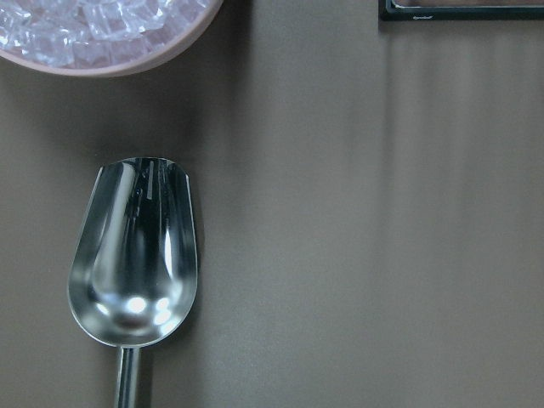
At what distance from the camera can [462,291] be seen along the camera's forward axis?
0.35 m

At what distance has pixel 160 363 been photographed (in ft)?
1.12

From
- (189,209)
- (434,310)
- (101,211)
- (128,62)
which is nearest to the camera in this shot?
(128,62)

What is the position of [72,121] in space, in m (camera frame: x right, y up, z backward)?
(-0.166, 0.068, -0.325)

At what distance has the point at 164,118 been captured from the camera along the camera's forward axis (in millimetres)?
327

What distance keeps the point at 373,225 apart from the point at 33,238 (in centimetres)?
28.9

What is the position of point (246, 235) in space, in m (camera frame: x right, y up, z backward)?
(-0.022, -0.028, -0.336)

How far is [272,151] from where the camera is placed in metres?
0.33

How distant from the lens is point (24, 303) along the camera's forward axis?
1.096 ft

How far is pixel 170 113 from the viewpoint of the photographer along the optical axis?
32.7 centimetres

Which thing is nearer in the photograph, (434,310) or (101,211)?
(101,211)

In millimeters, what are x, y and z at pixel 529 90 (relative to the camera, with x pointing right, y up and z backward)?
(220, 96, -335)

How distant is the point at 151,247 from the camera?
31.0 cm

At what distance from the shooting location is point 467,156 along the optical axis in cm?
33.7

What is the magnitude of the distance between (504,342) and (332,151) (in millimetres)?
231

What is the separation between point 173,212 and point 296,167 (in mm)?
108

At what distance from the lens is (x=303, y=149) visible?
332mm

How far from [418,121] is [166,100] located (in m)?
0.21

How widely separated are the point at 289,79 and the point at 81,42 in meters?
0.16

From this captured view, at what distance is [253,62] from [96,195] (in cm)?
16.5

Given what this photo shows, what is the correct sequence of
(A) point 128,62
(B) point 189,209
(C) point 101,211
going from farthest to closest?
(B) point 189,209 > (C) point 101,211 > (A) point 128,62

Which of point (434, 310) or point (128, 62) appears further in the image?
point (434, 310)

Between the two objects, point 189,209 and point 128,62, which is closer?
point 128,62
